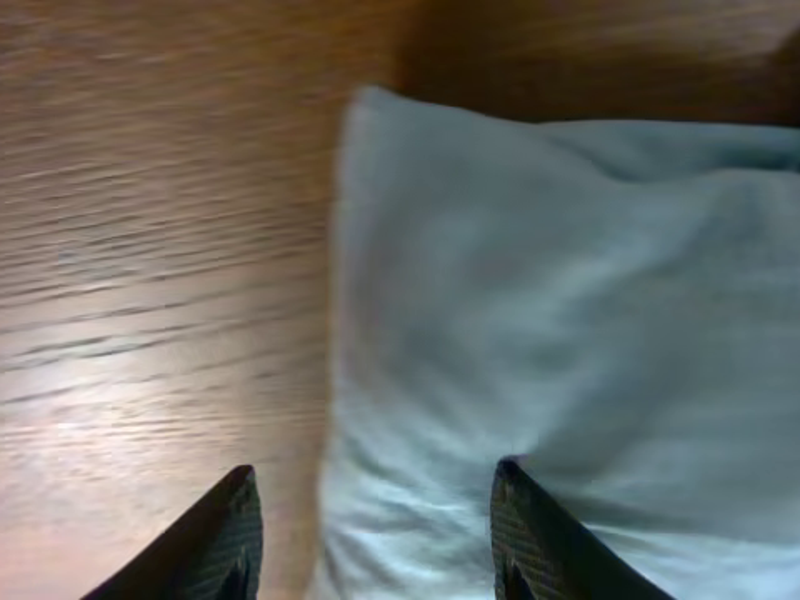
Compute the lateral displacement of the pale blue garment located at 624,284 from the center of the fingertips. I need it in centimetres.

5.4 to the right

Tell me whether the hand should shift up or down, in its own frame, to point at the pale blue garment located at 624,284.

up

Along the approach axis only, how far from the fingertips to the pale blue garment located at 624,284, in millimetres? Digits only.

36

